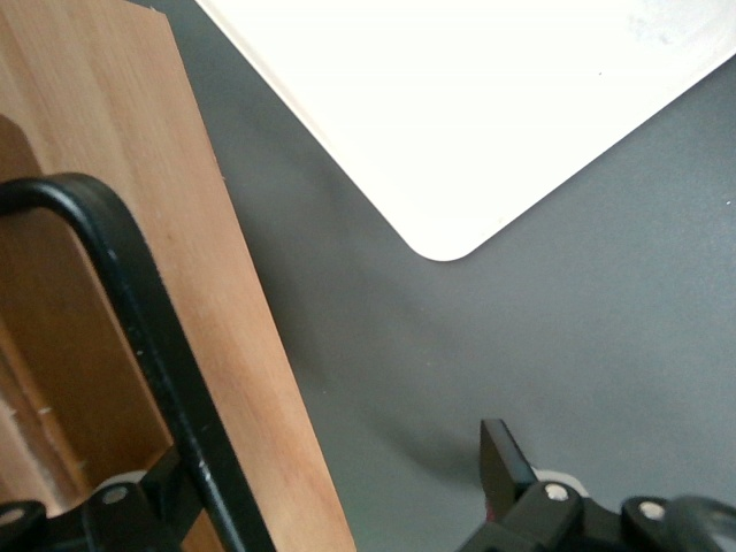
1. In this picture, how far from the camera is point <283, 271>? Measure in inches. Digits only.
16.4
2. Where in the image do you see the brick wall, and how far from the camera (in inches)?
Can't see any brick wall.
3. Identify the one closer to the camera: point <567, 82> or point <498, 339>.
point <567, 82>
